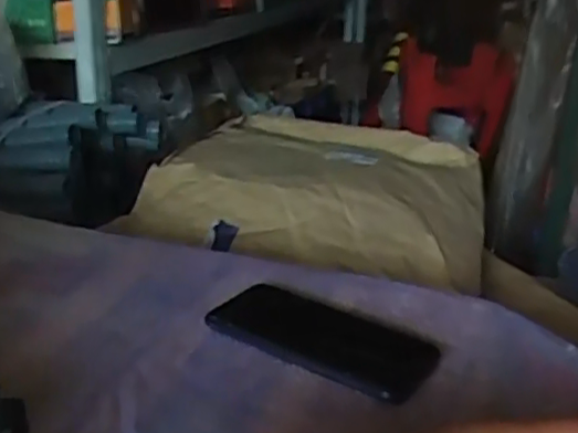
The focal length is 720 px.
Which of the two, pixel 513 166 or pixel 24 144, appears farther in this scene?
pixel 513 166

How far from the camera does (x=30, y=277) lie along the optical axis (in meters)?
0.58

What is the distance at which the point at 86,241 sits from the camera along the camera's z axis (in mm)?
658

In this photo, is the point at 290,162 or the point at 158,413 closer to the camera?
the point at 158,413

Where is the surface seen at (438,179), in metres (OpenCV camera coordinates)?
(0.271, -0.067, 1.319)

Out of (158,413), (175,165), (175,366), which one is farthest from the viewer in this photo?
(175,165)

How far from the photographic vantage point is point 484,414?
46.8 centimetres

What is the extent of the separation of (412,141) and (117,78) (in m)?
0.67

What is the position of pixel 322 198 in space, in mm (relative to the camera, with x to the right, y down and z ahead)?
(46, -26, 1005)

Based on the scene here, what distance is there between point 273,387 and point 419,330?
140 mm

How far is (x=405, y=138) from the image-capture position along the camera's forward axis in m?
1.57

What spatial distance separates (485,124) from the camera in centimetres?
266.6

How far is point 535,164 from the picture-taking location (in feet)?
4.12

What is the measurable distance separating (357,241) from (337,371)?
0.50 m

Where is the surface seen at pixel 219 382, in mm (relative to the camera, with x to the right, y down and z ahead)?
(-46, 111, 475)

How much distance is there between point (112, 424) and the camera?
0.43 m

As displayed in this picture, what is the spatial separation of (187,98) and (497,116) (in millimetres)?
1628

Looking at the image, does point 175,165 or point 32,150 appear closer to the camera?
point 32,150

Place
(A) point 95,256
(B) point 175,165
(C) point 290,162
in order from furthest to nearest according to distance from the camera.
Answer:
1. (C) point 290,162
2. (B) point 175,165
3. (A) point 95,256

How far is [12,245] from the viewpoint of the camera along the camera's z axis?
2.019 ft

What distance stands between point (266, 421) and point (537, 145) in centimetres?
95.5

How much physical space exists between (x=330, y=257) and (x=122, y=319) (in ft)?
1.44

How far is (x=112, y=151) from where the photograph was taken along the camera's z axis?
1.01m
